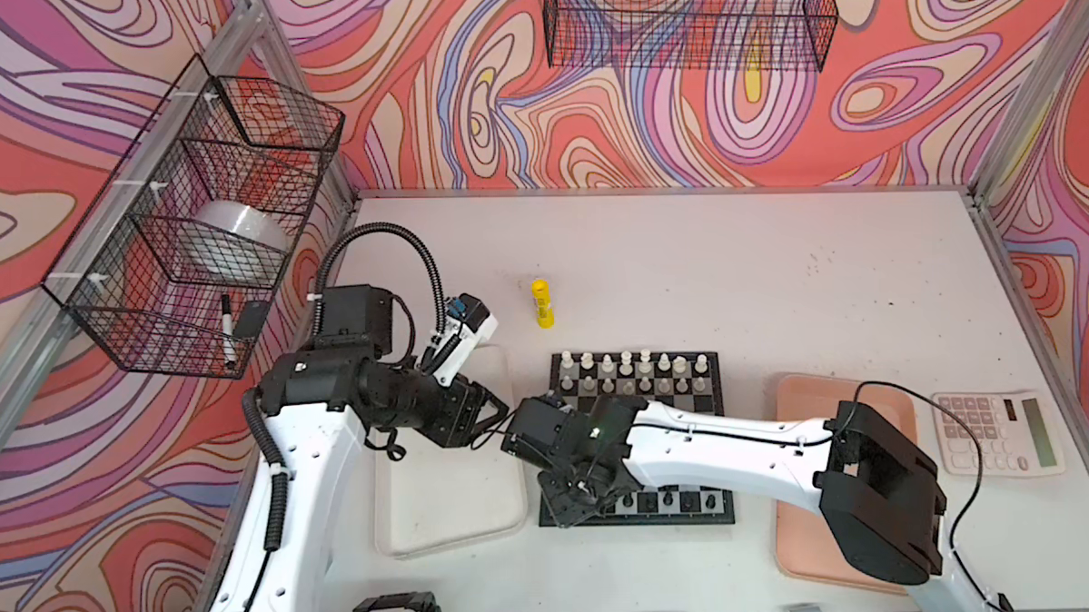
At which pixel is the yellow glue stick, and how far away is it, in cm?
(540, 288), 98.9 cm
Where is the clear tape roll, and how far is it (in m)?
(258, 224), 0.746 m
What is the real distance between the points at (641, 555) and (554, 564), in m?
0.109
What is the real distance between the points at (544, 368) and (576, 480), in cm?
39.0
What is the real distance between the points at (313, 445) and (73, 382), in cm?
38.3
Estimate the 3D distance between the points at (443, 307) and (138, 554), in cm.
46.6
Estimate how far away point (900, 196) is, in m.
1.270
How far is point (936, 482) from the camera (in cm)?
54.9
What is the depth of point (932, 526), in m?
0.524
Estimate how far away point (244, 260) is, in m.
0.730
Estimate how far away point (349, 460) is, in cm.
50.5
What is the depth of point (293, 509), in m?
0.455
